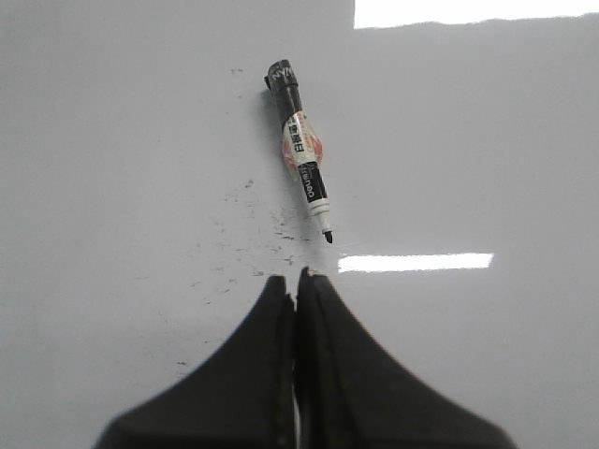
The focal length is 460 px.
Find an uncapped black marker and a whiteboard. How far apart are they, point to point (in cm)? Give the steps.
Uncapped black marker: pixel (299, 150), depth ≈ 32.4 cm
Whiteboard: pixel (113, 140), depth ≈ 35.6 cm
Gap in the image plane ≈ 14.4 cm
Depth gap = 35.6 − 32.4 = 3.2 cm
Straight-line distance = √(gap in the image plane² + depth gap²) = √(14.4² + 3.2²) = 14.8 cm
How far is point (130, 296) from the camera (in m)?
0.33
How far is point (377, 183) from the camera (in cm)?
34.5
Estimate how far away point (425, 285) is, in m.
0.33
